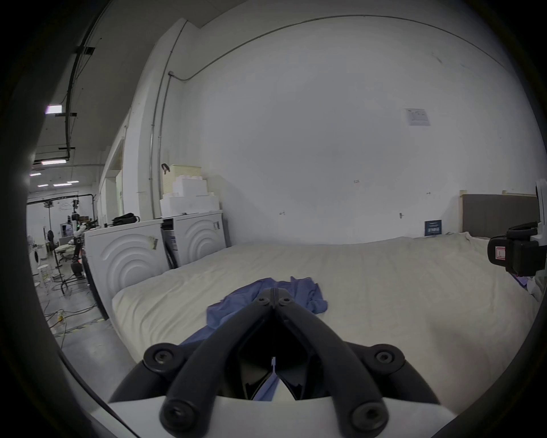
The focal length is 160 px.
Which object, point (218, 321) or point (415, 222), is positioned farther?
point (415, 222)

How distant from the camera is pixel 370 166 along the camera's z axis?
3.435 feet

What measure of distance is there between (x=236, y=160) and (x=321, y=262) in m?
1.26

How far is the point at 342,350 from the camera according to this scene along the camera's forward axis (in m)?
0.05

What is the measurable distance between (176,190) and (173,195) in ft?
0.36

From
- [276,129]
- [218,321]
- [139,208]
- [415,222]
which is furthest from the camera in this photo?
[139,208]

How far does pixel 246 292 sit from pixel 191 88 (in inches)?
111.47

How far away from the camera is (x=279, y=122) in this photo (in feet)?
4.23

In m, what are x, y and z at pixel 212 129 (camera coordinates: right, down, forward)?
(-0.725, -1.061, 1.618)

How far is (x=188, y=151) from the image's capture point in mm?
1820

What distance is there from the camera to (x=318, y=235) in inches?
50.60

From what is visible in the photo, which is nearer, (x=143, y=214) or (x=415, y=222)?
(x=415, y=222)

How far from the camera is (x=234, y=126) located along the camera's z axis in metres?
1.49

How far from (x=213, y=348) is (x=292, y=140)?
143.1 cm

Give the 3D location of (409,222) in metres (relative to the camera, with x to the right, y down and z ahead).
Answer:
(1.040, 0.022, 0.958)

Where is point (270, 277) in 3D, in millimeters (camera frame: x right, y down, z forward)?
(-16, 267, 715)

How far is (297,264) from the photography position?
2.755 feet

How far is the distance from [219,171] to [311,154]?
0.99 meters

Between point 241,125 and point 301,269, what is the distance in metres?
1.46

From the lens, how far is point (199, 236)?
125.0 centimetres

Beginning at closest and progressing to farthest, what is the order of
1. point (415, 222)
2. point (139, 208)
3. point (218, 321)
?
point (218, 321), point (415, 222), point (139, 208)

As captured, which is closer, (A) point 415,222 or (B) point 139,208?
(A) point 415,222

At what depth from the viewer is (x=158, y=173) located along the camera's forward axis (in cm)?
164.8
